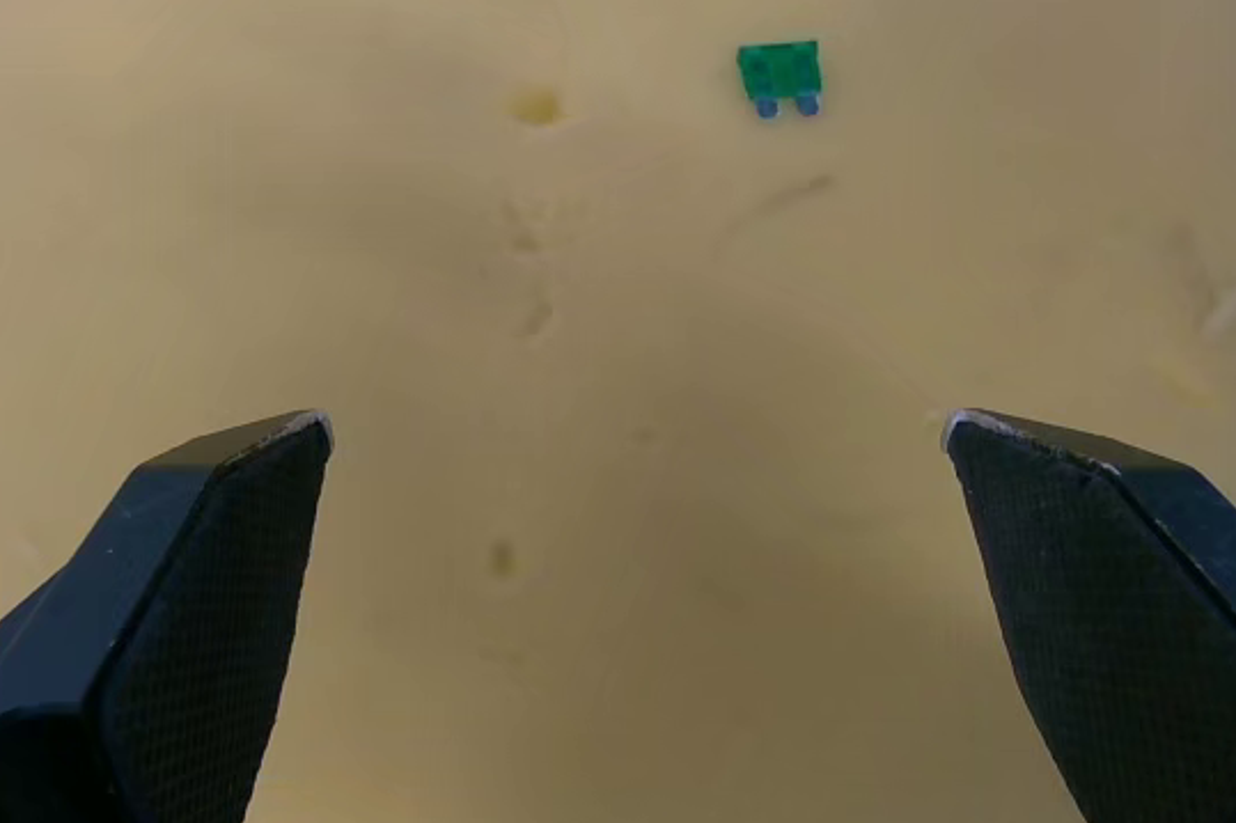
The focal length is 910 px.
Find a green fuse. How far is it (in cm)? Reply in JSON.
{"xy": [778, 72], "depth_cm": 21.8}
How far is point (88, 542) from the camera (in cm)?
6.6
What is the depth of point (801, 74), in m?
0.22
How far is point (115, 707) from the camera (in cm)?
5.7
